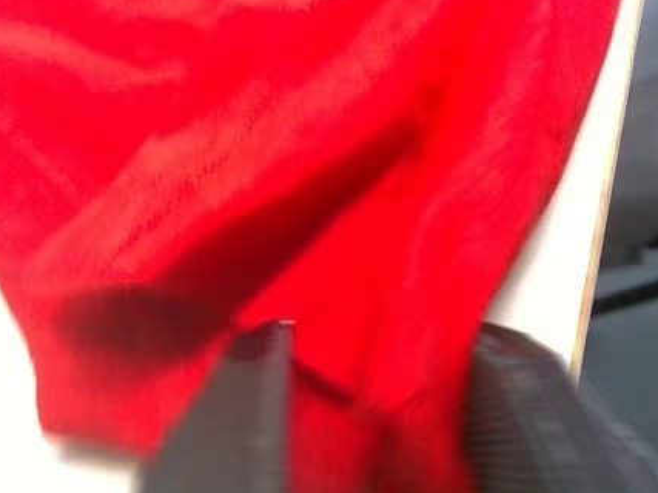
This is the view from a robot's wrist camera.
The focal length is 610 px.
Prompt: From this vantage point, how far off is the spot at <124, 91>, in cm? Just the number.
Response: 13.0

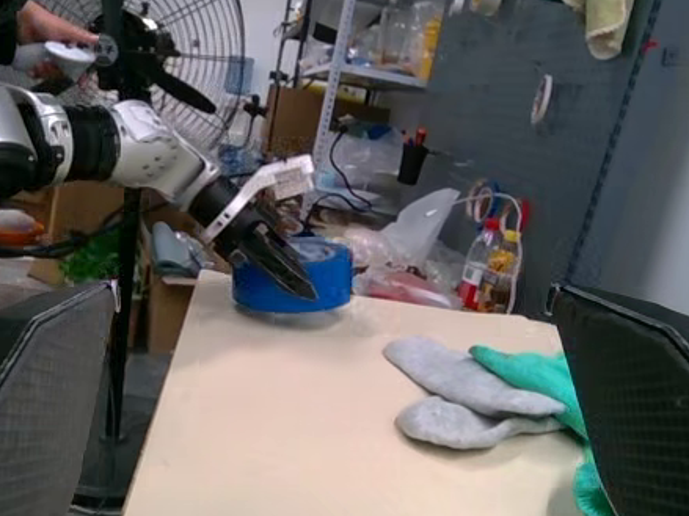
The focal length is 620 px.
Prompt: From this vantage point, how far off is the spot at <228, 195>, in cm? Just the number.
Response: 53.3

